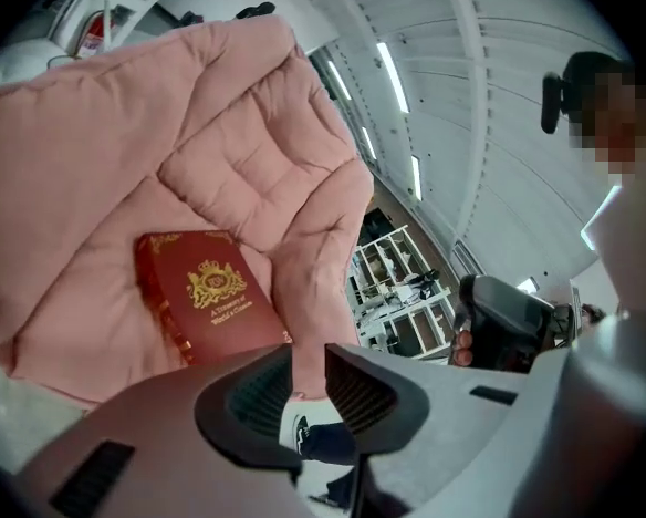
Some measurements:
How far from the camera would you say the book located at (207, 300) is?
About 0.7 feet.
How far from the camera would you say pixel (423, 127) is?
About 8.0 feet.
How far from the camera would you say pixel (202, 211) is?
About 1.0 feet.
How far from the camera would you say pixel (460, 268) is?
About 10.7 feet.
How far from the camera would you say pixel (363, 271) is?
About 13.7 feet.
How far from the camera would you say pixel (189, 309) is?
About 0.6 feet.
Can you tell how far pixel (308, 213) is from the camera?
I'd say 1.6 feet.
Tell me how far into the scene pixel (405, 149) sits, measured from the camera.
It's about 11.0 feet away.
